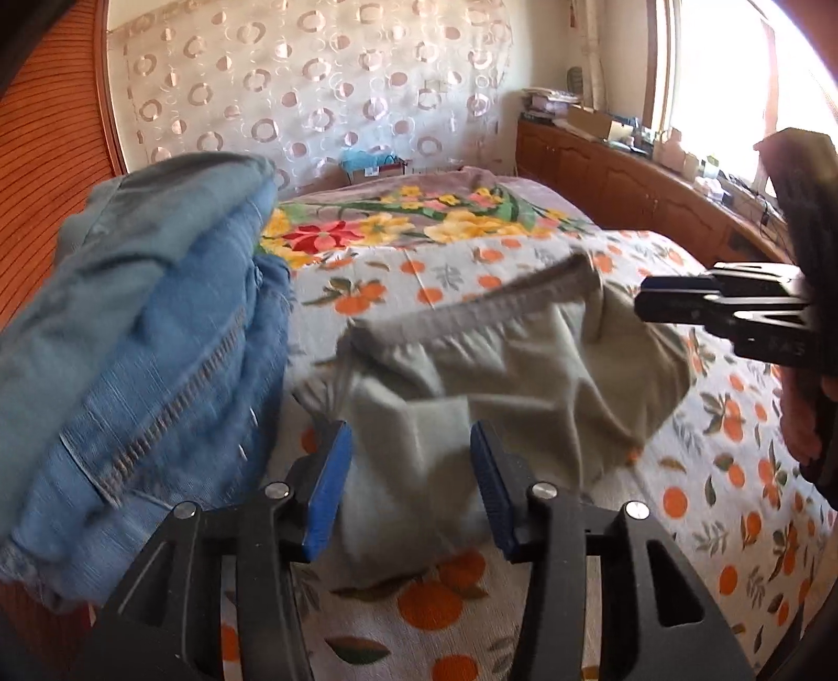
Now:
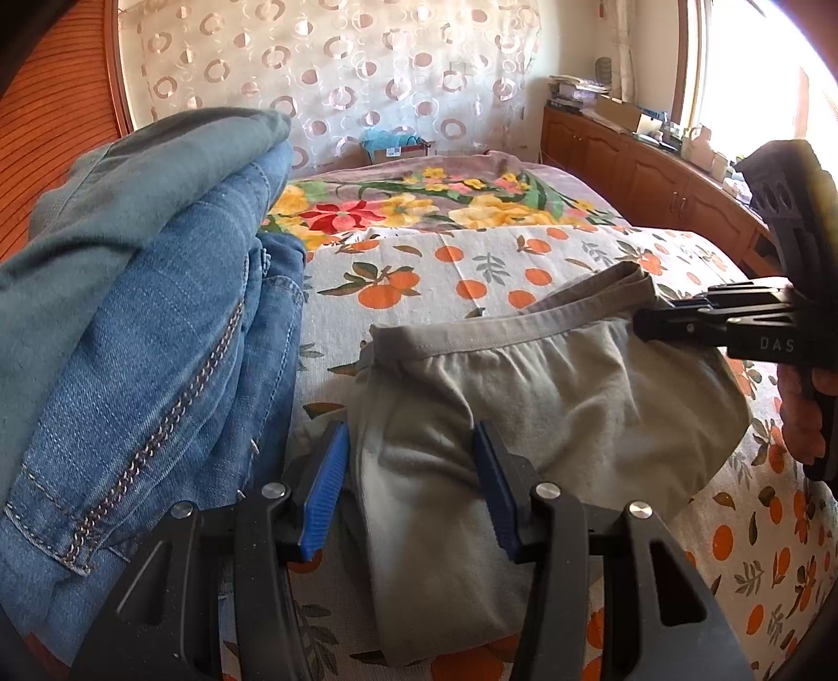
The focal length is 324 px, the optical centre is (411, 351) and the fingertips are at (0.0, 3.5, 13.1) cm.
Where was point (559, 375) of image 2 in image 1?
[506, 356]
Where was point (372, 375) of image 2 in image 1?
[343, 363]
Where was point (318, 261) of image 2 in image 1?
[301, 277]
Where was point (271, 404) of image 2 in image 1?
[266, 385]
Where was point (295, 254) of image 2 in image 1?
[281, 272]
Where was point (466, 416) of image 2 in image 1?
[428, 395]
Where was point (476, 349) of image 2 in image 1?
[427, 338]
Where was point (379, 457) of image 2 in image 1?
[357, 434]
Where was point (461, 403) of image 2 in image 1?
[421, 384]
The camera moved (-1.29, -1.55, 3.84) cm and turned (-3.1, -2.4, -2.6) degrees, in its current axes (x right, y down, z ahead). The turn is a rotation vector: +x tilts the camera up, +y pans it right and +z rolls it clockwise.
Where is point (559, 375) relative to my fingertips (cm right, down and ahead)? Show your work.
In image 1: (506, 356)
Lens distortion: too large to triangulate
Estimated depth ≈ 14.5 cm
Right of the camera ≈ 7.1 cm
Down from the camera ≈ 1.2 cm
Offset = (right, down, depth) − fingertips = (7.1, 1.2, 14.5) − (0.0, 3.5, 13.1) = (7.1, -2.3, 1.4) cm
Between the fingers? no
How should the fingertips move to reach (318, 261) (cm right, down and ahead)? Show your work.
In image 1: (301, 277)
Lens distortion: small
Without the rotation = (301, 277) rotated by (3.1, 2.4, 2.6) degrees = (318, 255)
Disparity in y = 255 − 261 = -6 px, too small to triangulate
Estimated depth ≈ 23.7 cm
Right of the camera ≈ -7.2 cm
Down from the camera ≈ -7.0 cm
Offset = (right, down, depth) − fingertips = (-7.2, -7.0, 23.7) − (0.0, 3.5, 13.1) = (-7.2, -10.5, 10.6) cm
Between the fingers? no
